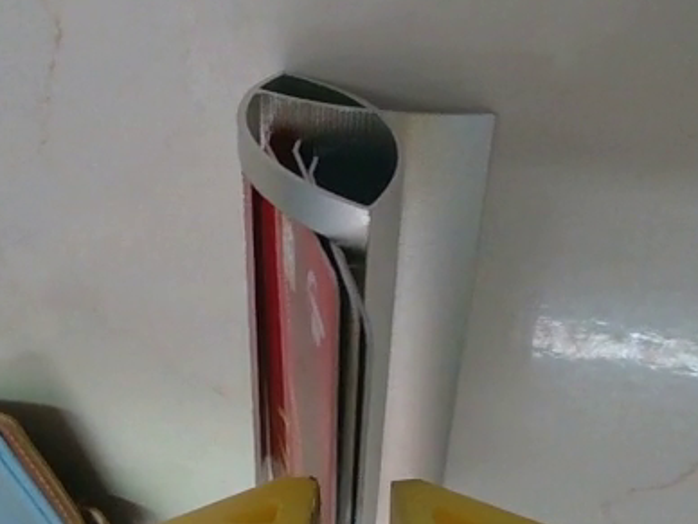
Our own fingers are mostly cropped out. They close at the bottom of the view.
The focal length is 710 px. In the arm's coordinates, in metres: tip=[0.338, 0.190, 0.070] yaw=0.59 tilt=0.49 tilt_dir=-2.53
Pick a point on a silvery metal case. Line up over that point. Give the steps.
Silvery metal case: at (414, 267)
Where the gripper would land: (490, 313)
Error right in the image ≈ -0.015 m
Error up in the image ≈ 0.009 m
Image right, in the arm's axes = (cos(yaw), sin(yaw)) = (cos(0.59), sin(0.59)) = (0.831, 0.556)
Image up, in the arm's axes = (-sin(yaw), cos(yaw)) = (-0.556, 0.831)
Move = error right × image right + error up × image up = -0.015 × (0.831, 0.556) + 0.009 × (-0.556, 0.831) = (-0.017, -0.001) m
Goal = tip + move = (0.338, 0.190) + (-0.017, -0.001) = (0.321, 0.189) m
Distance to move = √((-0.017)² + (-0.001)²) = 0.017 m
Already lined up (within 0.02 m)? 0.017 < 0.02, so yes
